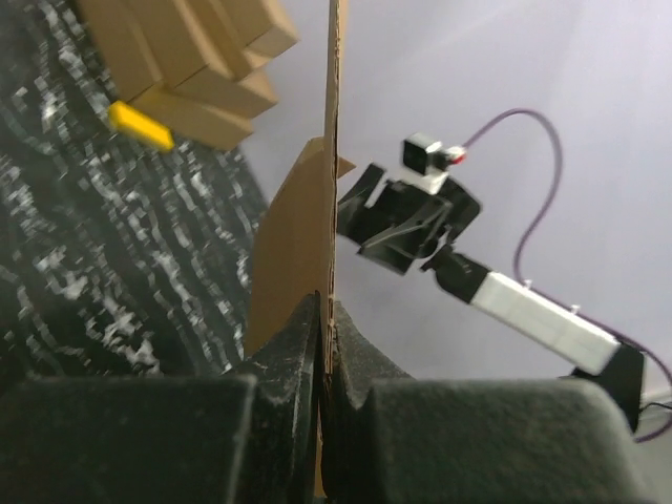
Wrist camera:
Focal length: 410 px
[request] Which lies at a shorter distance from the camera: the spot at (100, 160) or the spot at (64, 279)?
[reply] The spot at (64, 279).
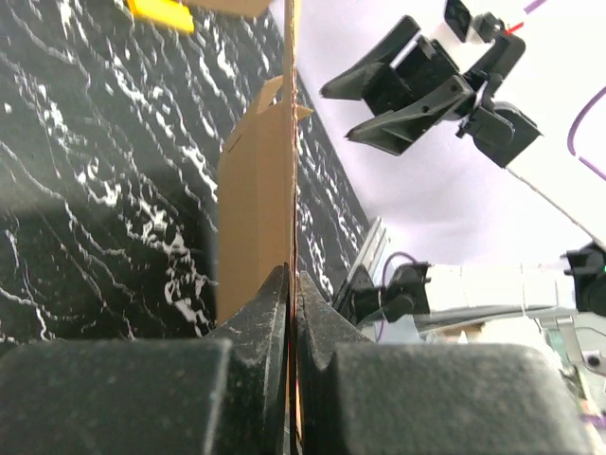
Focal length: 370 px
[request] Which lies at a shorter distance from the camera: the spot at (180, 125) or the spot at (105, 302)?
[reply] The spot at (105, 302).
